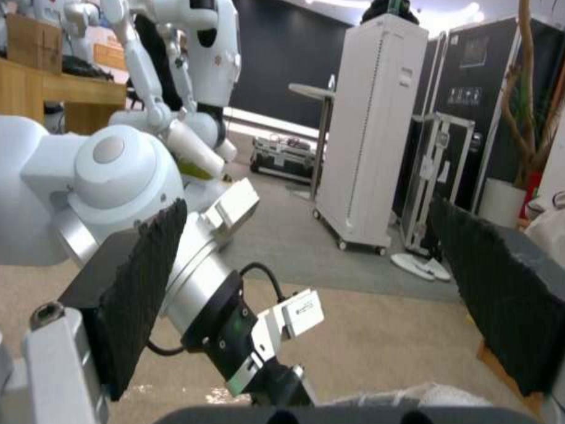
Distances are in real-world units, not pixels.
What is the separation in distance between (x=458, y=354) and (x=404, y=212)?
119.8 centimetres

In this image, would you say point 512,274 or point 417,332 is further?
point 417,332

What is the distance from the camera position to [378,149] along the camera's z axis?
178.9 centimetres

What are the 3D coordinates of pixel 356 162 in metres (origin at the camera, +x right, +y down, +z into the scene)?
(0.446, -0.222, 1.809)

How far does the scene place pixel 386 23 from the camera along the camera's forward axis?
1631 mm

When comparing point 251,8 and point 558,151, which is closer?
point 558,151

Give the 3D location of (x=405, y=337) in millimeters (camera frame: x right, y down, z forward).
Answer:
(497, 381, 1202)

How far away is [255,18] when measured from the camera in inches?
206.21

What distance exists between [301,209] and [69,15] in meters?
1.928

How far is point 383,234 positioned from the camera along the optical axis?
1912 millimetres

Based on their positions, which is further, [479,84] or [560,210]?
[479,84]

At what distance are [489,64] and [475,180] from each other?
0.662 metres

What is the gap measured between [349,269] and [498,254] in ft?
5.317

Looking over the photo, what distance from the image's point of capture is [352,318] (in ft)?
4.063

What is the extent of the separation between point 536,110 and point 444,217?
262.6cm

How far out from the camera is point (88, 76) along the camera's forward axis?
168.5 centimetres

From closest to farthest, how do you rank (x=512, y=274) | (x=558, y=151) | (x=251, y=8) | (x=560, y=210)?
(x=512, y=274), (x=560, y=210), (x=558, y=151), (x=251, y=8)

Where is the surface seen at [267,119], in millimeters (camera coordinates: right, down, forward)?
(-271, -1251, 5440)

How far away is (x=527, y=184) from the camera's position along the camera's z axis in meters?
1.934

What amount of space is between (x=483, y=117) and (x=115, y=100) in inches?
100.81

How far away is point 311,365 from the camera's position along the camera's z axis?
960 millimetres

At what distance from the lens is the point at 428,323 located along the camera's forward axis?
4.385 feet

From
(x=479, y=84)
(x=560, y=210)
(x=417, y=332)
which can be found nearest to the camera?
(x=560, y=210)
